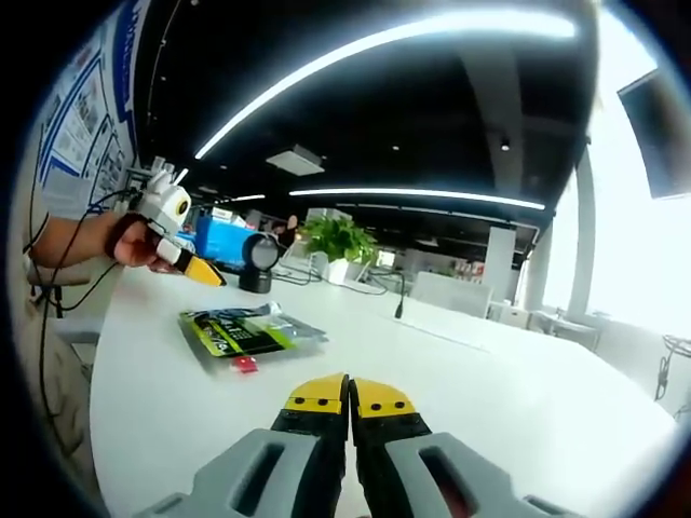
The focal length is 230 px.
> What distance is the surface at column 418, row 410 from the camera at? Reply in plain English.
Judging by eye, the surface at column 418, row 410 is 0.17 meters from the camera.
> Give me the range from the camera to the surface at column 354, row 450. Reply in plain English.
The distance between the lens and the surface at column 354, row 450 is 0.11 meters.
> Distance of the surface at column 375, row 179 from the lens? Reply in plain English.
Relative to the camera, the surface at column 375, row 179 sits at a depth of 4.28 meters.
> Work out whether the surface at column 427, row 220 or the surface at column 358, row 386 is the more distant one. Reply in plain English.
Checking the surface at column 427, row 220 against the surface at column 358, row 386, the farther from the camera turns out to be the surface at column 427, row 220.
> How far away from the viewer does the surface at column 312, row 205 sit? Reply in plain English.
Judging by eye, the surface at column 312, row 205 is 5.59 meters from the camera.
> Could you estimate how far the surface at column 231, row 98 is from the camera? Reply in plain English.
The distance between the lens and the surface at column 231, row 98 is 2.26 meters.
